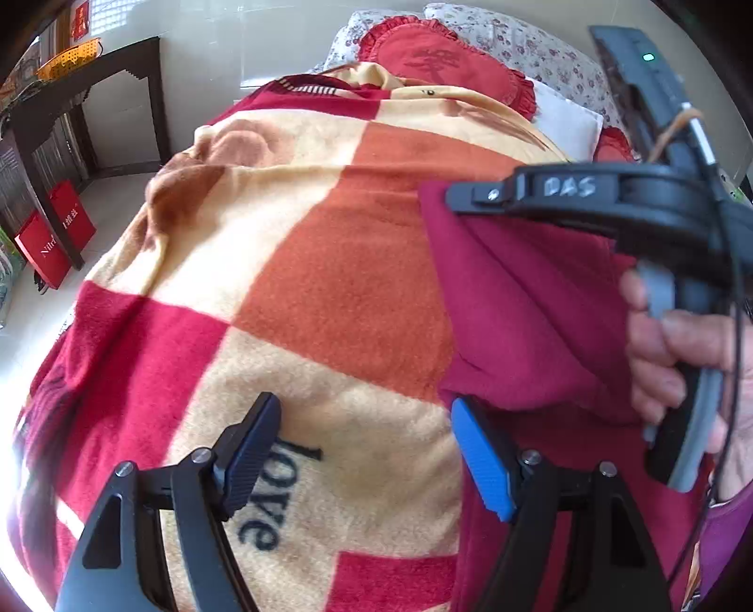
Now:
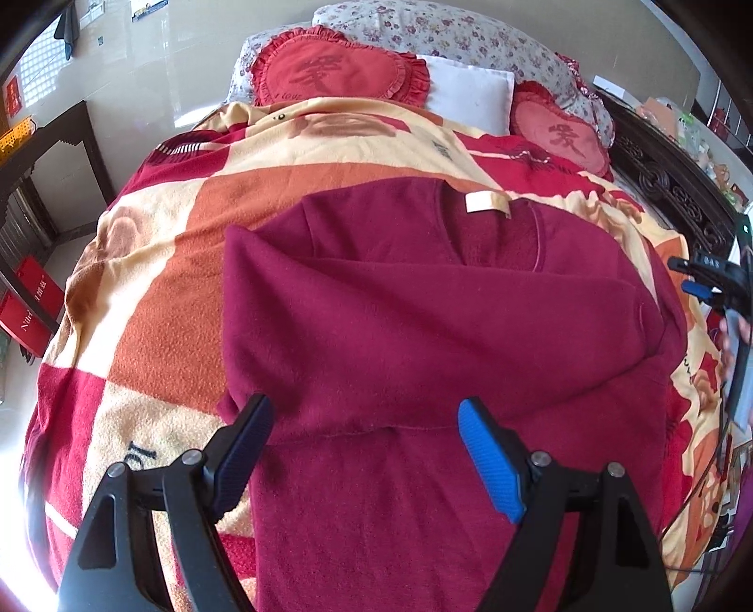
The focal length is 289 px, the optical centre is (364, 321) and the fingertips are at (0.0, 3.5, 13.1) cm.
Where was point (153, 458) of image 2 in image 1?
[317, 459]
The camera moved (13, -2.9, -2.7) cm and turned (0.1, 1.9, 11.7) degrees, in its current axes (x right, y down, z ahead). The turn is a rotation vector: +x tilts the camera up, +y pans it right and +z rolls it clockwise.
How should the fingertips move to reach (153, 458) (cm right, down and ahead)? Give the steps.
In image 1: (317, 459)
Lens distortion: too large to triangulate
Estimated depth ~ 13.7 cm
Right of the camera ~ -13.9 cm
Down from the camera ~ 9.0 cm
Offset = (right, down, depth) - fingertips = (-13.9, 9.0, 13.7) - (0.0, 3.5, 13.1) = (-13.9, 5.5, 0.6) cm
Between the fingers? no
